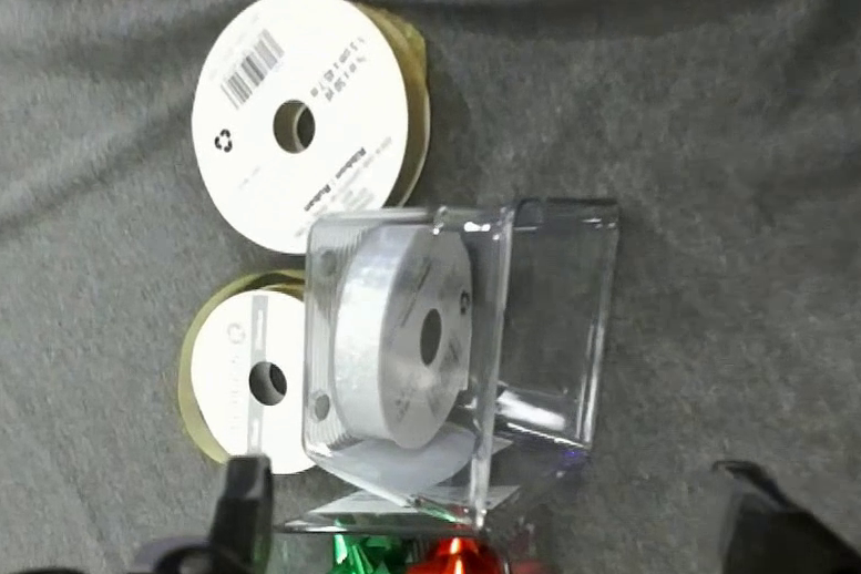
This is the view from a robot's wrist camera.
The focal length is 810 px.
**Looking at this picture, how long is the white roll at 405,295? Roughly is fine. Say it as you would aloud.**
Seven centimetres

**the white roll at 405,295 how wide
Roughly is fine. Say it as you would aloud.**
Four centimetres

